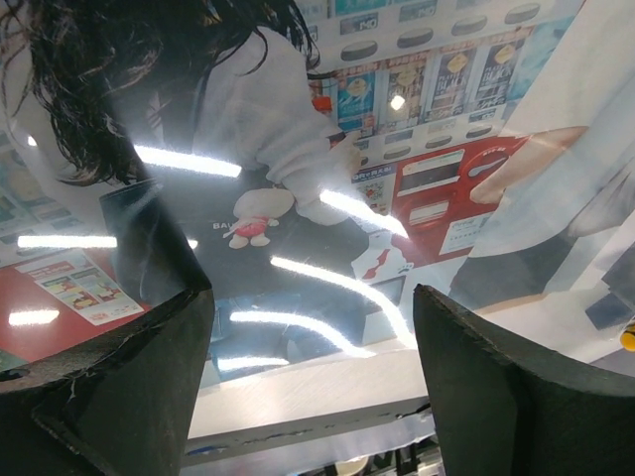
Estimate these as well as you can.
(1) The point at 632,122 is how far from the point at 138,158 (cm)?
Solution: About 16.0cm apart.
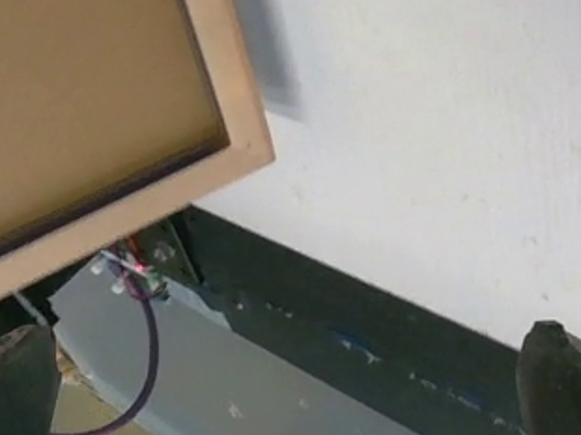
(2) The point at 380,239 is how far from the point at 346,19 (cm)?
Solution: About 10.9cm apart.
